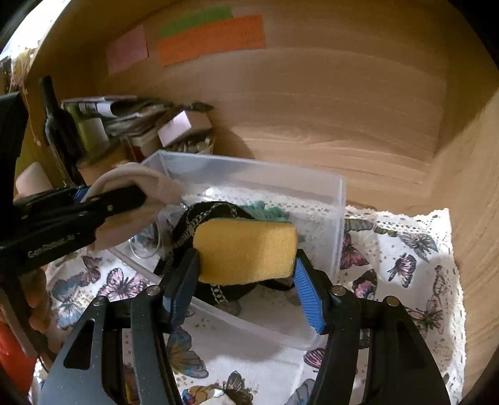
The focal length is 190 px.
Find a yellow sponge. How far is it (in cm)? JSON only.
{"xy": [238, 250], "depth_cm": 10.8}
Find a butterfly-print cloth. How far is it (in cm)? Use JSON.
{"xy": [401, 256], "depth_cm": 16.4}
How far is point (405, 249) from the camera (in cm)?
16.8
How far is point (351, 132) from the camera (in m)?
0.263
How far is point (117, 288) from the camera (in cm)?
17.9
